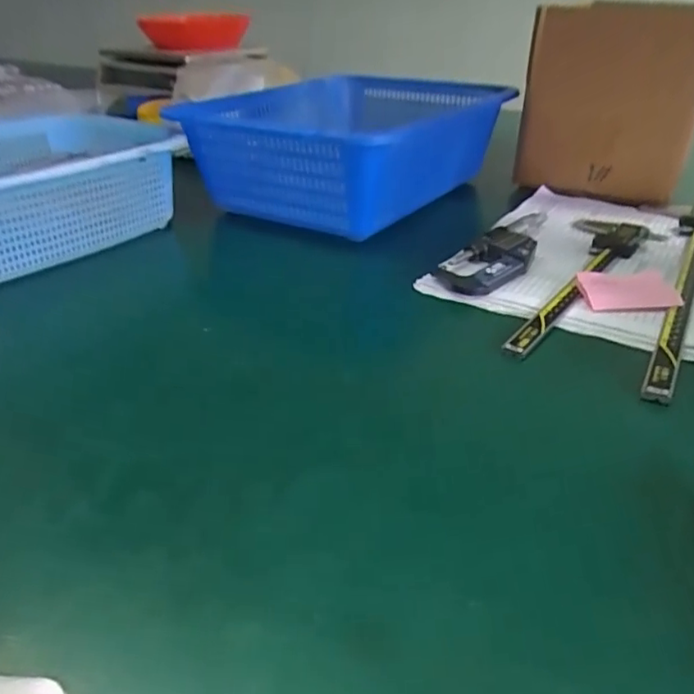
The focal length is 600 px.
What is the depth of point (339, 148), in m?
0.59
